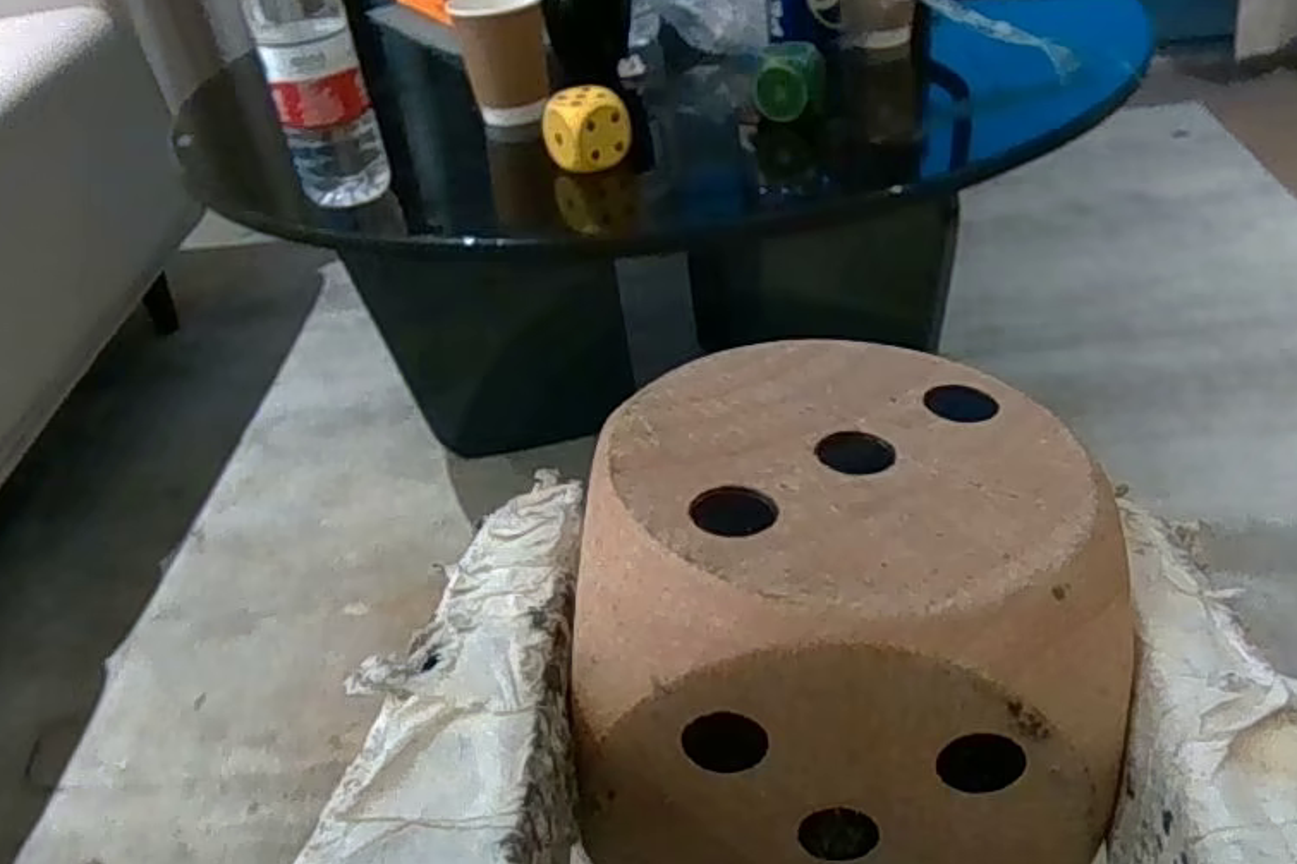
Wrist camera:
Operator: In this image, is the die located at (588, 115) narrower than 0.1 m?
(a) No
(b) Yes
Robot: (b) Yes
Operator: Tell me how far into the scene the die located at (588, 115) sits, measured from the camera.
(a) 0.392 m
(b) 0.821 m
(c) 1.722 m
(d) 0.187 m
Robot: (b) 0.821 m
